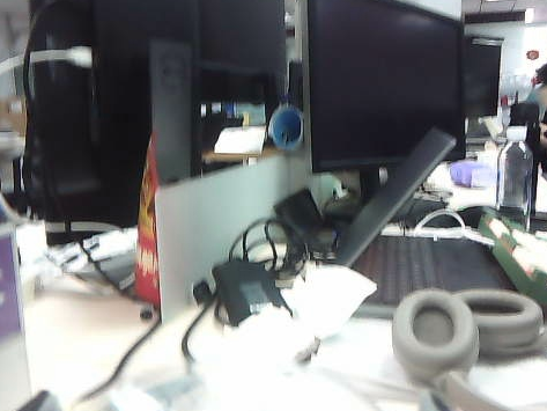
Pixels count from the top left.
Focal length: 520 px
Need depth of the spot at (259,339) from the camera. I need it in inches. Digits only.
21.8

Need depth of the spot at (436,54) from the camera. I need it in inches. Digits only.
49.2

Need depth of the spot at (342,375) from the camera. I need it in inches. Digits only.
19.4

